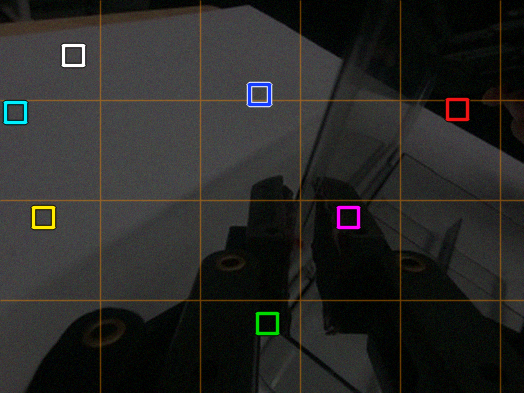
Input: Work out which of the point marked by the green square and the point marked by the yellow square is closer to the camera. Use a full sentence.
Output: Looking at the point marked by the green square and the point marked by the yellow square, the camera sits closer to the point marked by the green square.
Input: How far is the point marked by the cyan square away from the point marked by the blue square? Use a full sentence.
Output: As the crow flies, the point marked by the cyan square to the point marked by the blue square is 0.202 m.
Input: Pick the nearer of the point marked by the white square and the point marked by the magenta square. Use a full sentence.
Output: Between the point marked by the magenta square and the point marked by the white square, the nearer to the camera turns out to be the point marked by the magenta square.
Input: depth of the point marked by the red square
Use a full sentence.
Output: The point marked by the red square has a depth from the camera of 0.454 m.
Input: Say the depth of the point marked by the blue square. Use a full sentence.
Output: Measured from the camera, the point marked by the blue square is 0.348 m away.
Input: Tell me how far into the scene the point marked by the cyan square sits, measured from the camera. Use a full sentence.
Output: The distance from the camera to the point marked by the cyan square is 0.232 m.
